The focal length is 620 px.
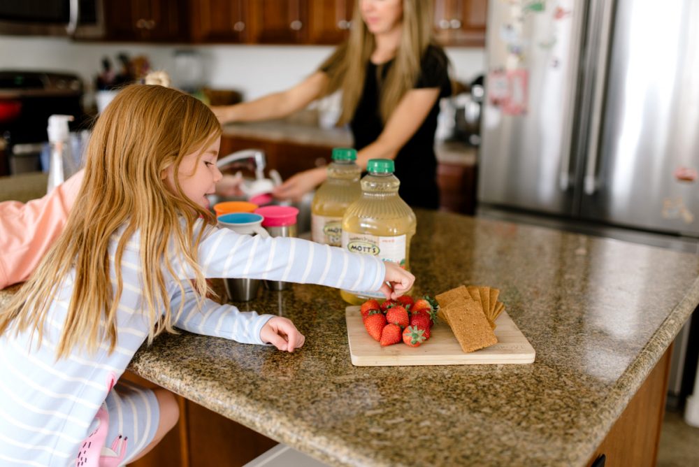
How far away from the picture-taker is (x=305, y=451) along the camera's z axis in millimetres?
772

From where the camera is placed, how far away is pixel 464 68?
362 centimetres

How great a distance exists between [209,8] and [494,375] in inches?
150

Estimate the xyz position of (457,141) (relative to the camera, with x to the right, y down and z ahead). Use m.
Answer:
(0.58, -0.50, 3.36)

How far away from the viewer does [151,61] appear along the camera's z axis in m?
4.75

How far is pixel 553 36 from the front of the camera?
2.64m

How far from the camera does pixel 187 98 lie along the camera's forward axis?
1.05 m

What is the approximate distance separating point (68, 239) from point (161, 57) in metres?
4.13

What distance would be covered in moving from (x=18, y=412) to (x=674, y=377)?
7.54 feet

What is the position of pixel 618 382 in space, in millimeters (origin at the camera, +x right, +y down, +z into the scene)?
(386, 214, 893)

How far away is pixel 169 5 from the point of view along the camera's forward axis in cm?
418

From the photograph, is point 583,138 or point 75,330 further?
point 583,138

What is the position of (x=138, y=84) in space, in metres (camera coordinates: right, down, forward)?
(-0.36, -0.25, 1.06)

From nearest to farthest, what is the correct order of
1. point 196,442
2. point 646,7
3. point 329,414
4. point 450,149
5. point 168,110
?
point 329,414 → point 168,110 → point 196,442 → point 646,7 → point 450,149

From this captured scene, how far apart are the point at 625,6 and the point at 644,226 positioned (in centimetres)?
90

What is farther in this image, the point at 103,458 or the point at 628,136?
the point at 628,136

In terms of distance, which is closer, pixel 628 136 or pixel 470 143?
pixel 628 136

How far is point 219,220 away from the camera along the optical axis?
3.95 ft

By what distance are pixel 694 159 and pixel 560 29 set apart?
75 centimetres

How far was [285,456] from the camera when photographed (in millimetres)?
1096

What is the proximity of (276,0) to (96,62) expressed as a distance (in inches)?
65.6

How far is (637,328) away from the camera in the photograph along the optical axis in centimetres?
108

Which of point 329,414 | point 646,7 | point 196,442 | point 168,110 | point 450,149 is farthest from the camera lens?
point 450,149
